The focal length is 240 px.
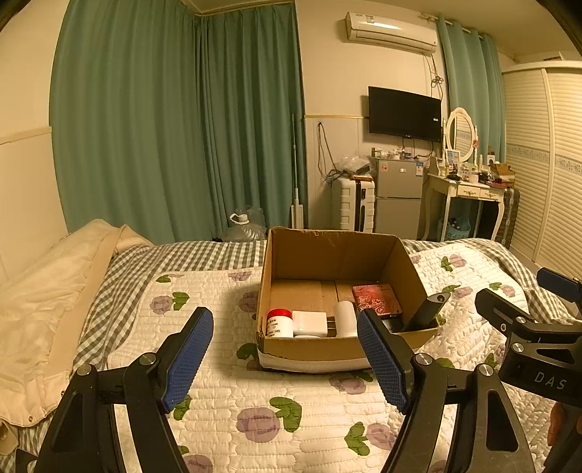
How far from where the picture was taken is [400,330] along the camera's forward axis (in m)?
0.292

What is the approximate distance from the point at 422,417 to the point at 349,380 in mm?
236

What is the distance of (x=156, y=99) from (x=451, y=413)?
175.8 cm

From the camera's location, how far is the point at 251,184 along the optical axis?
6.803ft

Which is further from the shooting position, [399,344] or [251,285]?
[251,285]

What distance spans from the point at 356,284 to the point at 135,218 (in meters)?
1.168

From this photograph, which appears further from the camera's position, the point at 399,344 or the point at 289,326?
the point at 289,326

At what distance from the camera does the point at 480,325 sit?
25.4cm

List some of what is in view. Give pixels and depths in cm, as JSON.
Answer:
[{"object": "wall television", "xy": [404, 113], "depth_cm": 165.4}, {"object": "white dressing table", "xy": [467, 193], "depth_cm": 147.0}, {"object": "white cylinder", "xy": [345, 317], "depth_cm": 31.0}, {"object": "small grey fridge", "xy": [399, 193], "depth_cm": 162.2}, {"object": "white charger block", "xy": [310, 324], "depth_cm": 30.9}, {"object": "red patterned flat case", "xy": [376, 300], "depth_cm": 33.1}]

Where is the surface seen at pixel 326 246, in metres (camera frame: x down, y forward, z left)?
(0.015, 0.366, -0.055)

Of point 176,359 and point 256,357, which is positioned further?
point 256,357

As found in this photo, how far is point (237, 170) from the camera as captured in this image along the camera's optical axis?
2041mm

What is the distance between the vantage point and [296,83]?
1.724 meters

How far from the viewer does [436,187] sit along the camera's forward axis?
1.708 m

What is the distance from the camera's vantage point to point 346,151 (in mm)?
1891

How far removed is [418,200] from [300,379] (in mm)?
1768

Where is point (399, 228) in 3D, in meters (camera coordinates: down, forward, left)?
(-0.071, 1.724, -0.849)

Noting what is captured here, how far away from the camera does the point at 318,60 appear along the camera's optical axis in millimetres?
1629
